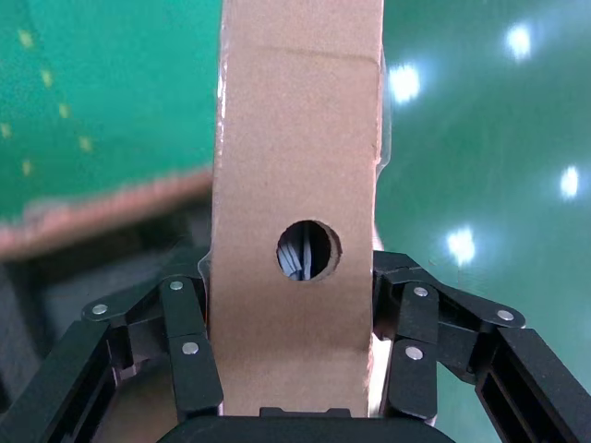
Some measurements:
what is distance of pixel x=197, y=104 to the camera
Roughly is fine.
~23 inches.
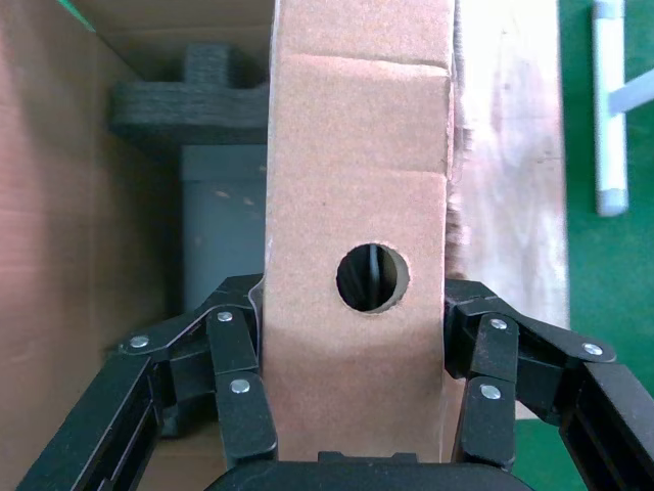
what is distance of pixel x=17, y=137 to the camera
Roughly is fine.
~12 inches.
